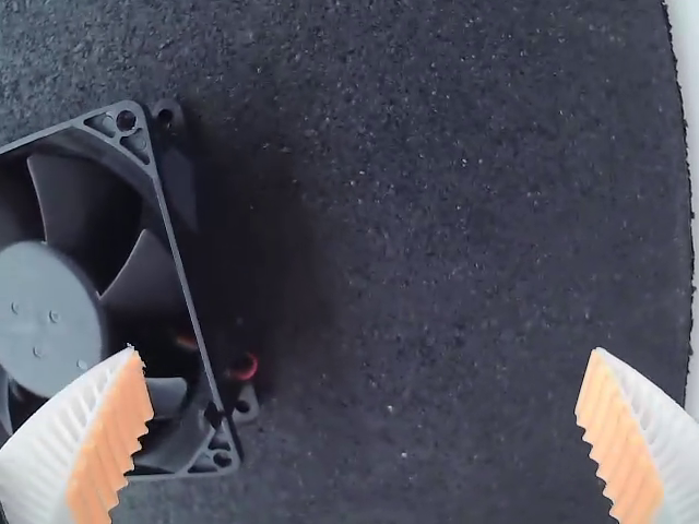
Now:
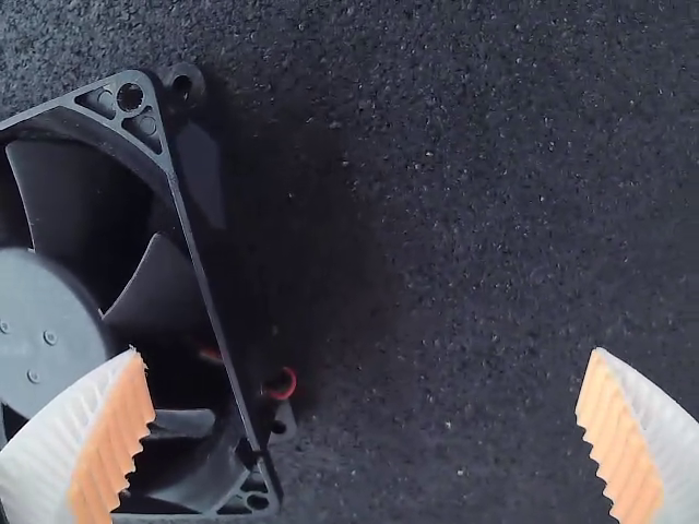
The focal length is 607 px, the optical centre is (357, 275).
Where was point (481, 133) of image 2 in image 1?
[403, 155]
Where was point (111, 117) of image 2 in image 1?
[112, 135]
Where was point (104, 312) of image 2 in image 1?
[101, 294]
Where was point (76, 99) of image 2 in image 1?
[85, 122]
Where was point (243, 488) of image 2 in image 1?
[209, 447]
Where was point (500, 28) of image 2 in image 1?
[418, 67]
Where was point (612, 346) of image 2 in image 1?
[532, 337]
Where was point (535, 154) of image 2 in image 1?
[450, 170]
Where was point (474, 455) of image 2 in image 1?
[415, 438]
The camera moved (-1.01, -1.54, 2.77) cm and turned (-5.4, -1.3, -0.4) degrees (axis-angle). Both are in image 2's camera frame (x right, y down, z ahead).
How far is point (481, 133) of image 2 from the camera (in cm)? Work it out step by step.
Match in image 1: (403, 155)
Lens distortion: small
Corrected for the turn = (403, 155) rotated by (5.4, 1.3, 0.4) degrees = (419, 94)
Parallax in x = 419 - 481 = -62 px
Pixels from centre = 419 - 357 = 62 px
Depth = (focal length * move right - pixels from centre * move ahead) / parallax = (607 * (-1.01) - 62 * 2.77) / (-62) = (-613.07 - 171.74) / (-62) = -784.81 / (-62) = 12.7 cm
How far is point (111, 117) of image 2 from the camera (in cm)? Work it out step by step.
Match in image 1: (112, 135)
Lens distortion: too large to triangulate
Estimated depth ~ 8.7 cm
